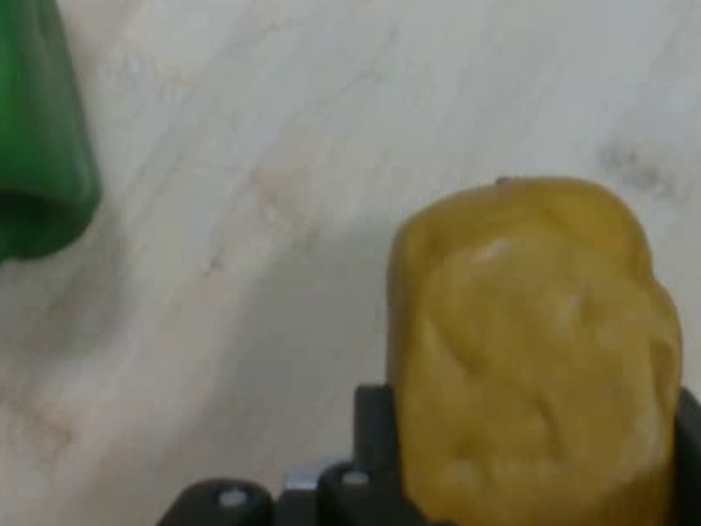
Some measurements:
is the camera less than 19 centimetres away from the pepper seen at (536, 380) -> yes
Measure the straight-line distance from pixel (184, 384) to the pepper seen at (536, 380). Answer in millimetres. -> Just about 125 millimetres.
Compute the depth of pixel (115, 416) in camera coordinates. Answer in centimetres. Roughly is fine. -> Roughly 25 centimetres.
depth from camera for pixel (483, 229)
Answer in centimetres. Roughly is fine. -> Approximately 16 centimetres.
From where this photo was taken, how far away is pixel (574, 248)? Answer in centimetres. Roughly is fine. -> Close to 16 centimetres.
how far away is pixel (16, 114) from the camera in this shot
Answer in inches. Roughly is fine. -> About 8 inches.
